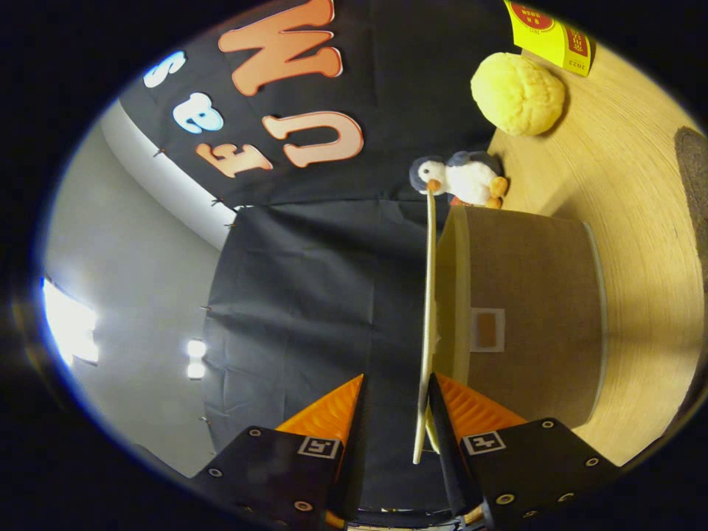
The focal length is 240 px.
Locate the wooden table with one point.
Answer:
(647, 243)

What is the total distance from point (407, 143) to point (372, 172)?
0.226 m

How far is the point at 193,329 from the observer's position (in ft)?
8.831

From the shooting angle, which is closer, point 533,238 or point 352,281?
point 533,238

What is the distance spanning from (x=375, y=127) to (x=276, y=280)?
82.0 cm

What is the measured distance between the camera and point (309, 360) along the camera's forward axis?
2.834 ft

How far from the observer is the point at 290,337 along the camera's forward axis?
92.7 cm

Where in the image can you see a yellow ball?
(518, 94)

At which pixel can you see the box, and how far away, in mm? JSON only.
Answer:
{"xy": [529, 317], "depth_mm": 144}

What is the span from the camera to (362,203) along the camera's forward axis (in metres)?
1.072

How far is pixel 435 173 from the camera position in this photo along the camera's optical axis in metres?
0.445

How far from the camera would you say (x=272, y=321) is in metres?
0.981

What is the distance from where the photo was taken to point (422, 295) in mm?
870

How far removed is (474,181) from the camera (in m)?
0.417

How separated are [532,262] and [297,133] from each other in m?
0.801

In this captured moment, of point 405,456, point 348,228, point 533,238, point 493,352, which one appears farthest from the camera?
point 348,228

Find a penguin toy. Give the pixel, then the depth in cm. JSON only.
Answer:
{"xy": [463, 179], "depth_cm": 42.8}

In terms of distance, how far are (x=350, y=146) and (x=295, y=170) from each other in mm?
307

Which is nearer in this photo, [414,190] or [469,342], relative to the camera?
[469,342]

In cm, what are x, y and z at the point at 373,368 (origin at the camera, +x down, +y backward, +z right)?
(42.1, -79.3, 5.8)

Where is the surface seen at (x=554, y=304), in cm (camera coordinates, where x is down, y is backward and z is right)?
(3.6, -14.3, 15.8)

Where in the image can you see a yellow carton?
(550, 37)
